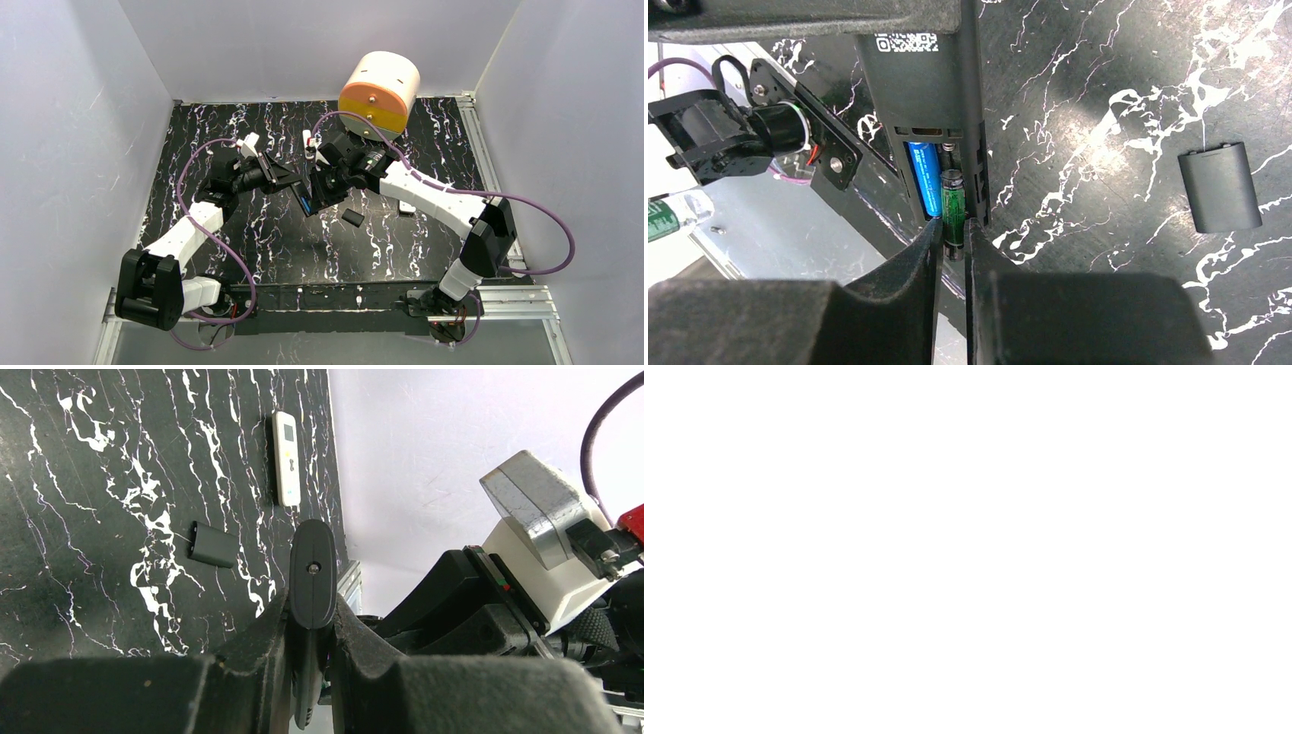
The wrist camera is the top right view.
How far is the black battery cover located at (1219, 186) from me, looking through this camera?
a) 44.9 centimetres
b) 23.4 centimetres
b
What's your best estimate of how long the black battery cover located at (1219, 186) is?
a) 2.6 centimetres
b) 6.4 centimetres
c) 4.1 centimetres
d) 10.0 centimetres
b
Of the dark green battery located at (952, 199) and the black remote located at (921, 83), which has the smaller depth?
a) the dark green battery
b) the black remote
b
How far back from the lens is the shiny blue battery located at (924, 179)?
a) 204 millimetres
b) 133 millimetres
b
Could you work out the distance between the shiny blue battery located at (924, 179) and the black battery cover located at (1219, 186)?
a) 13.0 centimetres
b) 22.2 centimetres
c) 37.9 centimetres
b
